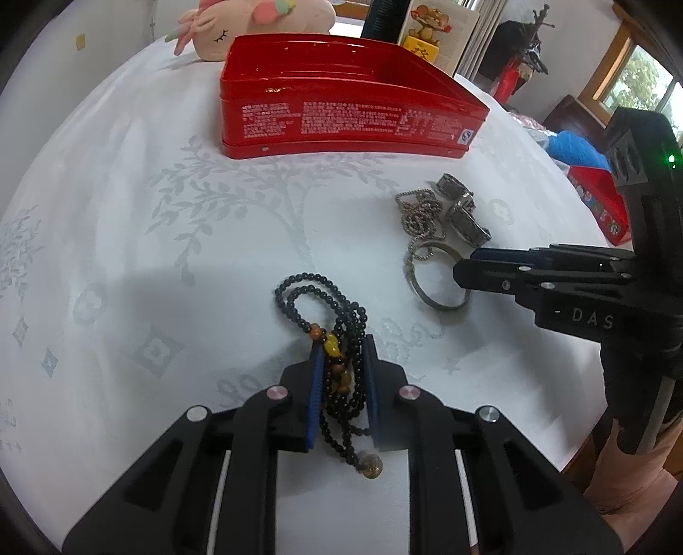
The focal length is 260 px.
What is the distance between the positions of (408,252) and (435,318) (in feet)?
0.153

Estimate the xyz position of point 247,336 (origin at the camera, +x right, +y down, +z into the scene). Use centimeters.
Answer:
(-4.8, 2.8, 12.5)

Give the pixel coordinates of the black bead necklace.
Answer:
(337,342)

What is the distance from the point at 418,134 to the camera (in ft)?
0.678

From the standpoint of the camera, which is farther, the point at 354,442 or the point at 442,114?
the point at 442,114

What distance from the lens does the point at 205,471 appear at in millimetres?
50

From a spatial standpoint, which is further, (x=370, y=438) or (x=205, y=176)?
(x=205, y=176)

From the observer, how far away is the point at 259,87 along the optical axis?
13.4cm

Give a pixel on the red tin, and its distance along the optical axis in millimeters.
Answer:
(342, 115), 173 millimeters

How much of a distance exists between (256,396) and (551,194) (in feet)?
1.388

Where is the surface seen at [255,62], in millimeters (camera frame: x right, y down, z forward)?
(-123, -308, 259)

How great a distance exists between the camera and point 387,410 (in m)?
0.073

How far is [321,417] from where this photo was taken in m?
0.112

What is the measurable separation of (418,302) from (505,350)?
7.3cm

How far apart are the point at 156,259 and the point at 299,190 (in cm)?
10.8

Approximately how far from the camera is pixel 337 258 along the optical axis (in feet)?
0.512

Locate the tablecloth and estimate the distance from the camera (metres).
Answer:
(128, 256), 0.129 metres

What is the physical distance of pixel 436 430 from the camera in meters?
0.060

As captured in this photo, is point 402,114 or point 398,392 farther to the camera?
point 402,114

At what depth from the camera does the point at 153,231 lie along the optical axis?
0.141m
